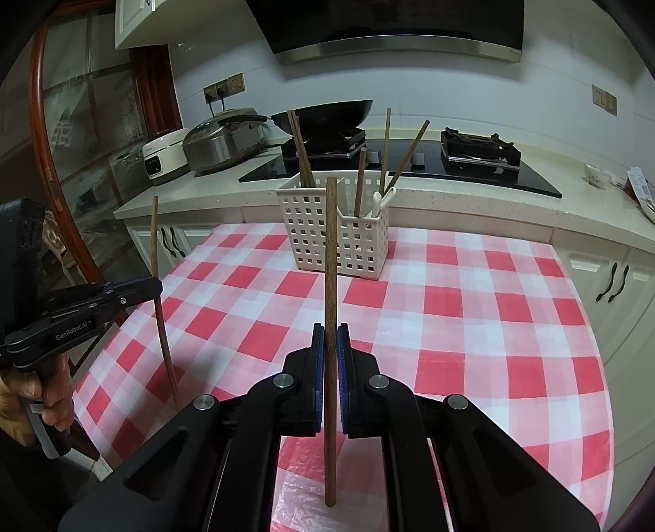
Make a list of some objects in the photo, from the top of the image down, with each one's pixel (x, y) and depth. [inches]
wall socket: [234, 84]; 35.0 in
black frying pan: [319, 120]; 22.3 in
silver pressure cooker: [231, 137]; 30.0 in
white rice cooker: [165, 159]; 34.4 in
black gas stove: [491, 161]; 19.8 in
white kitchen cabinet: [191, 235]; 29.5 in
white plastic basket: [362, 241]; 13.5 in
white kitchen cabinet: [168, 257]; 34.6 in

